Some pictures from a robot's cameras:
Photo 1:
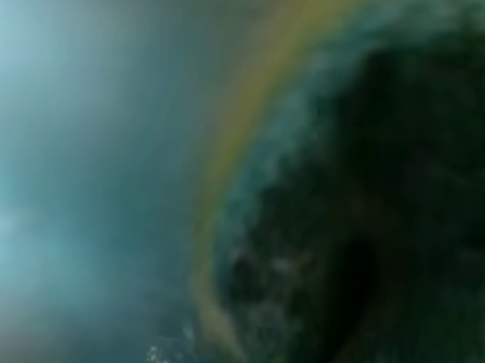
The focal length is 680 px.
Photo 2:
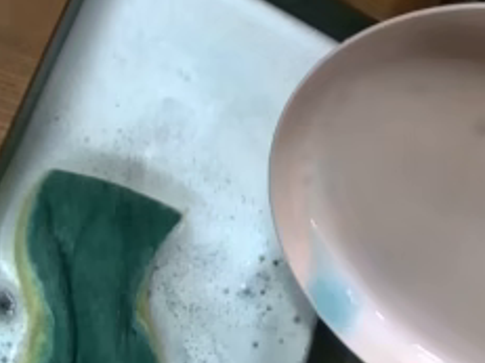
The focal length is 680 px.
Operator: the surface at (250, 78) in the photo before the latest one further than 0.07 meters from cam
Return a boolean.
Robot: True
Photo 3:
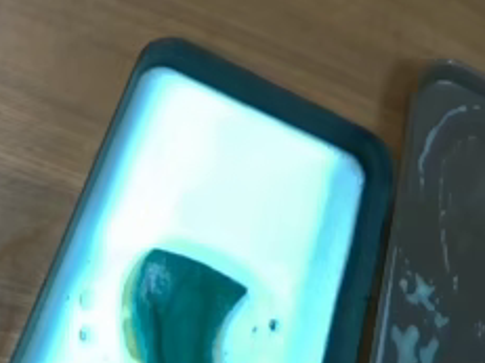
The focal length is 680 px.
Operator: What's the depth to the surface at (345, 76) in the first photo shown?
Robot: About 0.086 meters.
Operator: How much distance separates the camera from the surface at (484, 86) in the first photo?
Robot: About 0.082 meters.
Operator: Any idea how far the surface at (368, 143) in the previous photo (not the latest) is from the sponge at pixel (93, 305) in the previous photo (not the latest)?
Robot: About 0.144 meters.
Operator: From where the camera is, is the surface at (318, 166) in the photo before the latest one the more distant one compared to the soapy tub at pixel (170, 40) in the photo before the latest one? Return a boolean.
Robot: False
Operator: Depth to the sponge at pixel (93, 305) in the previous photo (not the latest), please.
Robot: About 0.305 meters.
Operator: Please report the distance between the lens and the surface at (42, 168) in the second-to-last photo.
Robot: About 0.328 meters.
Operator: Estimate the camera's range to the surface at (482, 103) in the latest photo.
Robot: About 0.559 meters.
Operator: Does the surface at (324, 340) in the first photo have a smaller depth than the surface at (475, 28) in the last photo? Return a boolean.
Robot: True
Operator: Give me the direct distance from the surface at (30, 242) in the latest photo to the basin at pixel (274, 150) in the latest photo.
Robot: About 0.165 meters.
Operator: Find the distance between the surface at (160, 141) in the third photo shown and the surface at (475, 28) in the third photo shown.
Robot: About 0.320 meters.
